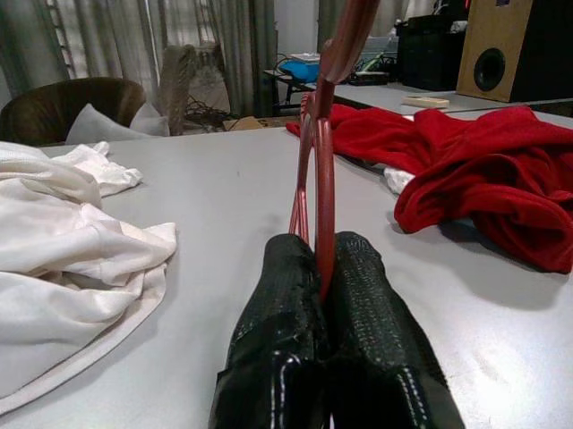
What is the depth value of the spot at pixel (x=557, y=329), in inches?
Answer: That's 9.0in.
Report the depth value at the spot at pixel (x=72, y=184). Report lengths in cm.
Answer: The spot at pixel (x=72, y=184) sits about 32.8cm away.
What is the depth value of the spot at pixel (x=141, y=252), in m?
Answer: Approximately 0.264m.
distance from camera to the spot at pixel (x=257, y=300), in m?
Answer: Looks like 0.066m.
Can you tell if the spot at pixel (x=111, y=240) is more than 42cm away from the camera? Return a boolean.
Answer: False
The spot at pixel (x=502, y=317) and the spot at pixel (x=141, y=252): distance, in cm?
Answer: roughly 25.5cm
